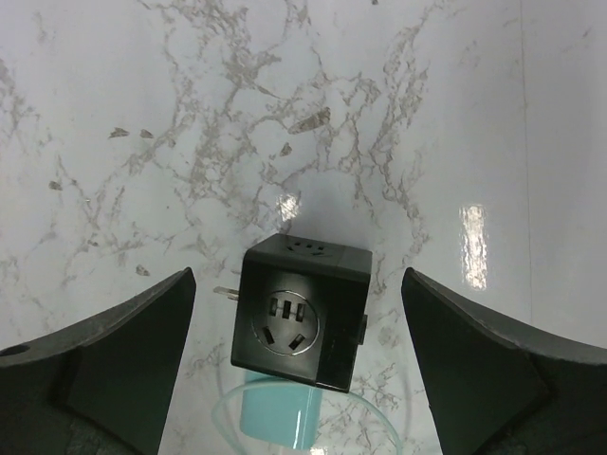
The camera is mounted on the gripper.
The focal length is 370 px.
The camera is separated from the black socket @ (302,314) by 0.168 m.
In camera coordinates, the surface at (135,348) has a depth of 0.098 m.
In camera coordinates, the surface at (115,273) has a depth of 0.253 m.
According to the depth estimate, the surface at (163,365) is 0.117 m from the camera.
